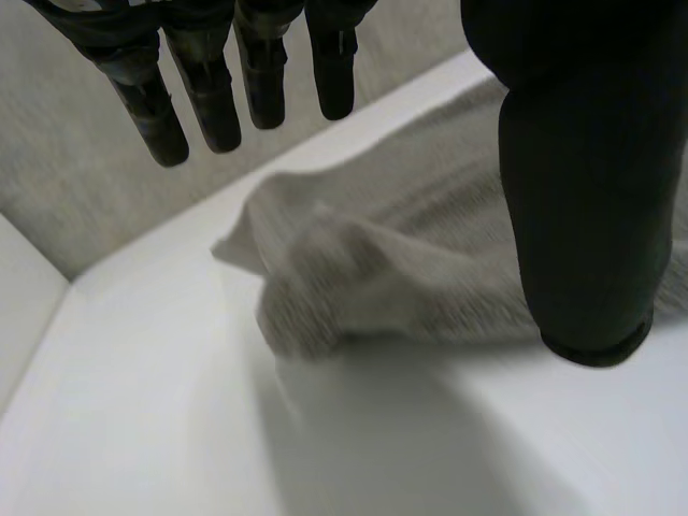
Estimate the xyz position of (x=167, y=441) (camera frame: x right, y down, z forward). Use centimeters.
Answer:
(-12.0, 12.1, 28.2)

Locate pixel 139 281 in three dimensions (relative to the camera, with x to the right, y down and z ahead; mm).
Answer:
(-258, 25, 527)

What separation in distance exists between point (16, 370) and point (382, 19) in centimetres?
68.2

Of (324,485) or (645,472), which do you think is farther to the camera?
(324,485)

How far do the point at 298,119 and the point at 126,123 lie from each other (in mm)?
254

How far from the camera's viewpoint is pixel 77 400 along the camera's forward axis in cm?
36.7

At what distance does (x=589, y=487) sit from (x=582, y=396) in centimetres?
4.3

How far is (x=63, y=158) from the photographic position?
1.945 ft

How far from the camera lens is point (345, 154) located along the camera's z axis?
58.1 cm

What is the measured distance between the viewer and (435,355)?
24.5 centimetres

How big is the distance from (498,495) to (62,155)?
670 mm

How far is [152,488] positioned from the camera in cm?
25.5

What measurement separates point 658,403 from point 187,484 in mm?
247

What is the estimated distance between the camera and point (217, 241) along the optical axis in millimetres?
513

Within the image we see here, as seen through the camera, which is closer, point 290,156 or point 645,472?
point 645,472

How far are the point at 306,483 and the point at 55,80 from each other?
613 mm

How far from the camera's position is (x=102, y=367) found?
0.39 m

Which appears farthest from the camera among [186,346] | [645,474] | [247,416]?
[186,346]

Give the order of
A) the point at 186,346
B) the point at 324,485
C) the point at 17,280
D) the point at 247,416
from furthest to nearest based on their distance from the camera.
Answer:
the point at 17,280 → the point at 186,346 → the point at 247,416 → the point at 324,485

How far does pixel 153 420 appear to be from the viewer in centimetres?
30.4

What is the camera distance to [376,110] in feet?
2.22

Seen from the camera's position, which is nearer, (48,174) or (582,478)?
(582,478)

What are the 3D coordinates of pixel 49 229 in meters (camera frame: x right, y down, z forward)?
(-0.437, -0.048, 0.620)
